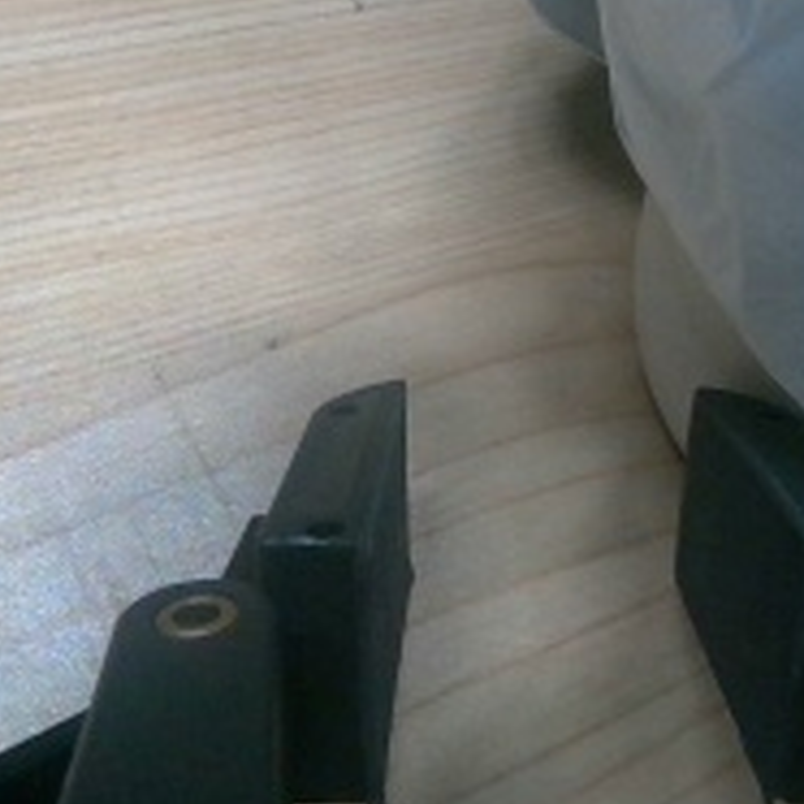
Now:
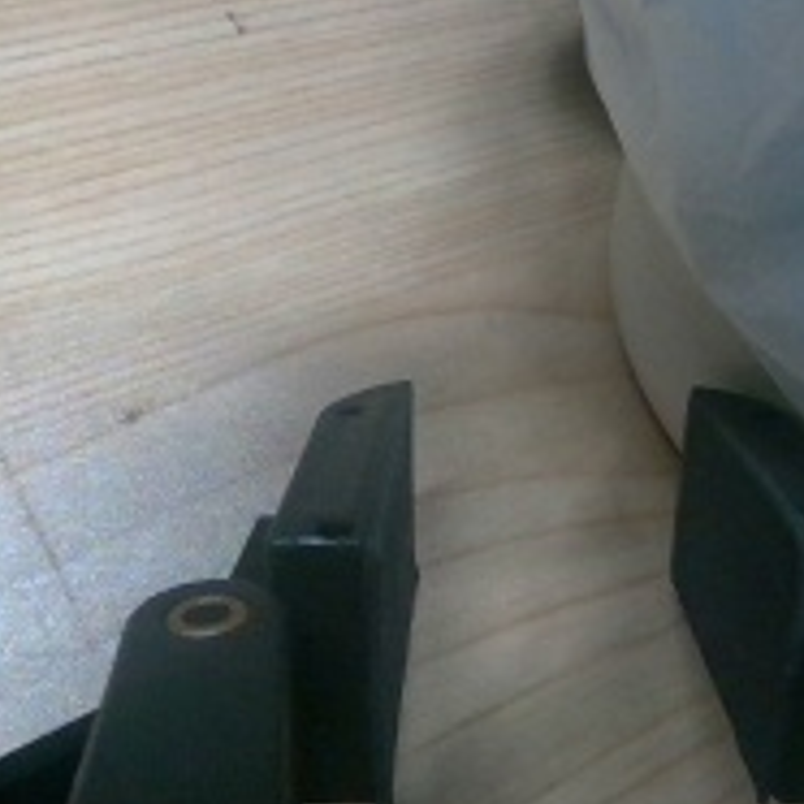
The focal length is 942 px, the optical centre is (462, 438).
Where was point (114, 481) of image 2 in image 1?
[260, 401]
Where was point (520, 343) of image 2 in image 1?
[624, 295]
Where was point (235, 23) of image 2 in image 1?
[354, 0]
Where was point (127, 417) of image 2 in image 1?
[268, 344]
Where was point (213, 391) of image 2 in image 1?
[346, 325]
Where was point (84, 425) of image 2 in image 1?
[230, 350]
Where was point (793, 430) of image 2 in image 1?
on the gripper
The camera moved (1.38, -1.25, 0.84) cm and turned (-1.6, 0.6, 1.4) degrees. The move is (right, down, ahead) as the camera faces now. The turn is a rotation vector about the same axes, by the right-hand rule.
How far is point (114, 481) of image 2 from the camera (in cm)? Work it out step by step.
Same point in image 1: (260, 401)
Lens distortion: small
Without the rotation = (260, 401) rotated by (1.6, -0.6, -1.4) degrees = (248, 380)
Shift in x = 248 - 114 = 134 px
Pixels from centre = 248 - 462 = -214 px
Depth = (focal length × move right - pixels from centre × move ahead) / shift = (942 × 1.38 - (-214) × 0.84) / 134 = (1299.96 - (-179.76)) / 134 = 1479.72 / 134 = 11.0 cm
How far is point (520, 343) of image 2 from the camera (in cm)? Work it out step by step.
Same point in image 1: (624, 295)
Lens distortion: small
Without the rotation = (624, 295) rotated by (1.6, -0.6, -1.4) degrees = (611, 264)
Shift in x = 611 - 520 = 91 px
Pixels from centre = 611 - 462 = 149 px
Depth = (focal length × move right - pixels from centre × move ahead) / shift = (942 × 1.38 - 149 × 0.84) / 91 = (1299.96 - 125.16) / 91 = 1174.8 / 91 = 12.9 cm
